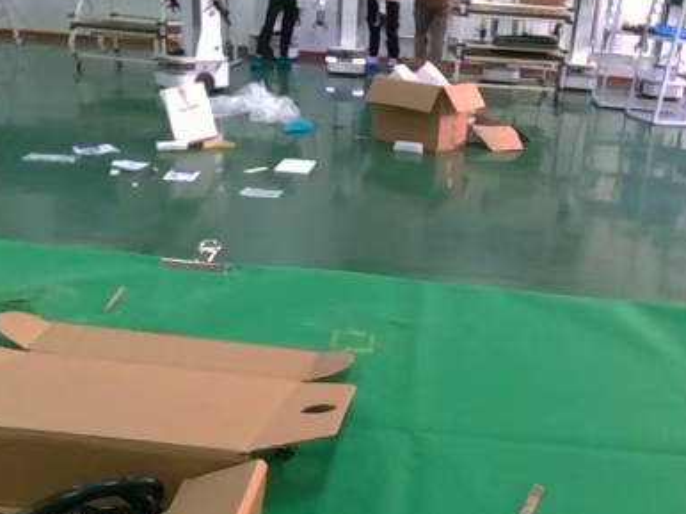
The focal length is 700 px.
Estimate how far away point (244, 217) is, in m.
3.03
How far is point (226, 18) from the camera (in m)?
5.42
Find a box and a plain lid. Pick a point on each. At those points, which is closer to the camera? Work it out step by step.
Box: pixel (423, 114), depth ≈ 408.9 cm
Plain lid: pixel (39, 337), depth ≈ 58.3 cm
Compare the depths: 58.3 < 408.9
Closer: plain lid
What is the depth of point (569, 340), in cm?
65.2
